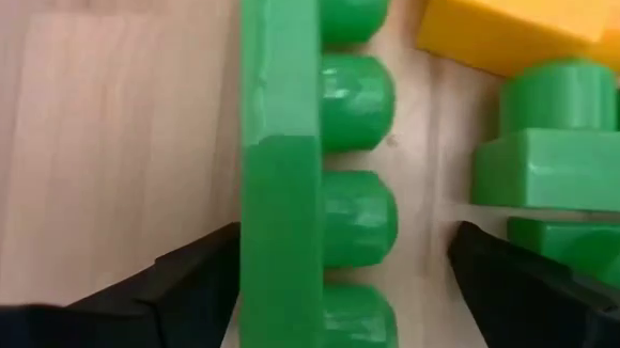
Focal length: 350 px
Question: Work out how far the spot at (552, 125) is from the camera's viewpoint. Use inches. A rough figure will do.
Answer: 3 inches

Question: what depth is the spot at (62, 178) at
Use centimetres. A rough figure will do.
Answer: 11 centimetres

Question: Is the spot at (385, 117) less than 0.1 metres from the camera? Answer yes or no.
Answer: Yes

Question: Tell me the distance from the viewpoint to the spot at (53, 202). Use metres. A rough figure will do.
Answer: 0.11 metres

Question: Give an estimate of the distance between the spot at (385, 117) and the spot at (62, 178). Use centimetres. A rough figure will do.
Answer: 10 centimetres

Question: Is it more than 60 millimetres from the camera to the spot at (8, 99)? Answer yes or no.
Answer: Yes

